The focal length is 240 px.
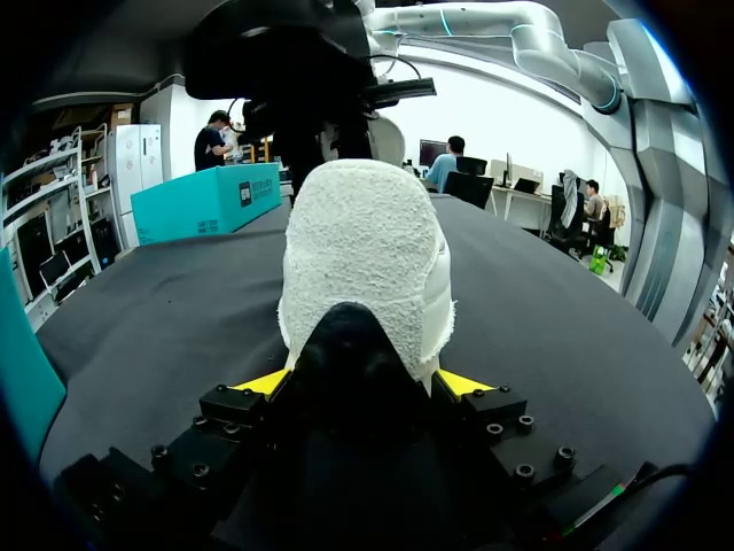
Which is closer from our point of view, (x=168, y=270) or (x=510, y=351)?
(x=510, y=351)

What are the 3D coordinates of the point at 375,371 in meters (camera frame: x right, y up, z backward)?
(0.003, -0.029, -0.074)

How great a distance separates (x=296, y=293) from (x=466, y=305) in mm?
165

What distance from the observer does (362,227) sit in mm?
82

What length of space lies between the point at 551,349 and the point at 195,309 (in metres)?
0.317

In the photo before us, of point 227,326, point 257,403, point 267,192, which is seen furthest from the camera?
point 267,192

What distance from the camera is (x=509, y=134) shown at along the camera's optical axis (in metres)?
2.567

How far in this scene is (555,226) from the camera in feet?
6.701

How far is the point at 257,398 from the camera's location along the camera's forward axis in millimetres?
65

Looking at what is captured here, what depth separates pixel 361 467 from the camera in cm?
8.6

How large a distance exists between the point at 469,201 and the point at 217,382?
7.533 ft

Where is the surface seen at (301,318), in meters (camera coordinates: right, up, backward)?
(-0.024, -0.014, -0.088)

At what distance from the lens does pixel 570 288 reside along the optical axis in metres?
0.231

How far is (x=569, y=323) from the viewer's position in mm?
172

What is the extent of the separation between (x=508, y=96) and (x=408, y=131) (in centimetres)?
176.1

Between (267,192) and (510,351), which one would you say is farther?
(267,192)

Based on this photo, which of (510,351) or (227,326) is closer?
(510,351)

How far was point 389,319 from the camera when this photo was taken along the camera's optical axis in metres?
0.082

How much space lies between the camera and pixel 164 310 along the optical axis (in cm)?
18.6

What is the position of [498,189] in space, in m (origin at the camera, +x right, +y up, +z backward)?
(1.690, 1.159, -2.582)

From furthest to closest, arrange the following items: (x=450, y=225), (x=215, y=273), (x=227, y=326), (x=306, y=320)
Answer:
(x=450, y=225) → (x=215, y=273) → (x=227, y=326) → (x=306, y=320)

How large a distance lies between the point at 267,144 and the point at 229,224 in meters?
2.379
